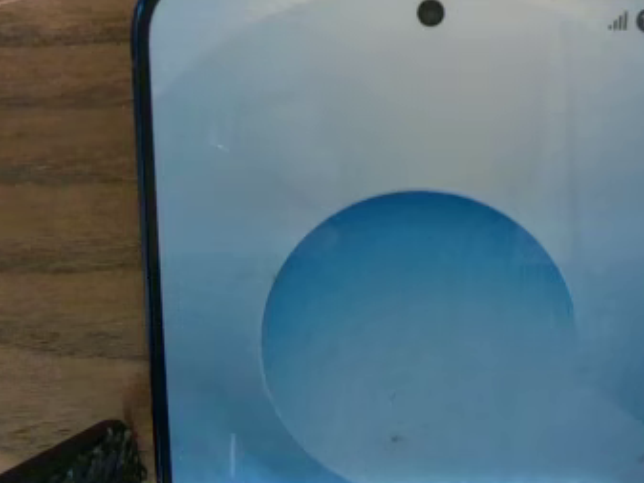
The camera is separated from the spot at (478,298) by 8.4 centimeters.
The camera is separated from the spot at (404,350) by 8.7 centimeters.
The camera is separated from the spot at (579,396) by 8.5 centimeters.
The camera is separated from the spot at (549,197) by 8.0 centimeters.
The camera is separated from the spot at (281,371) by 9.0 centimeters.
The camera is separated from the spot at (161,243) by 8.9 centimeters.
